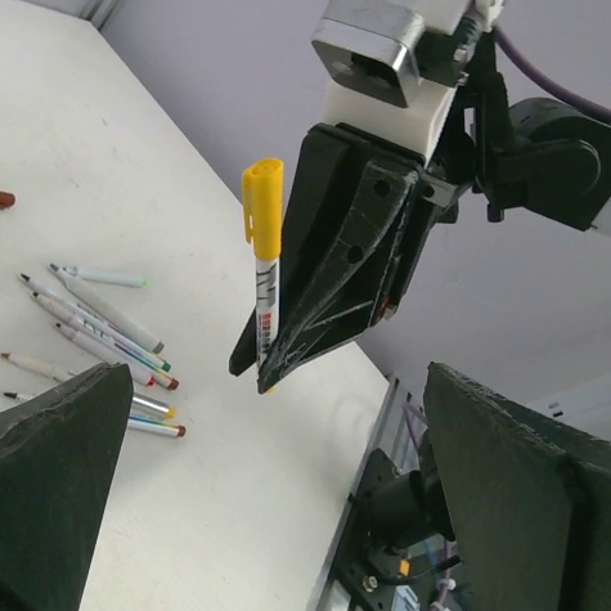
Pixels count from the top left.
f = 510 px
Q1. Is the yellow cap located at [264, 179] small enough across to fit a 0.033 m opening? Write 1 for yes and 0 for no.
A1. 1

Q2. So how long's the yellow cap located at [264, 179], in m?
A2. Around 0.040 m

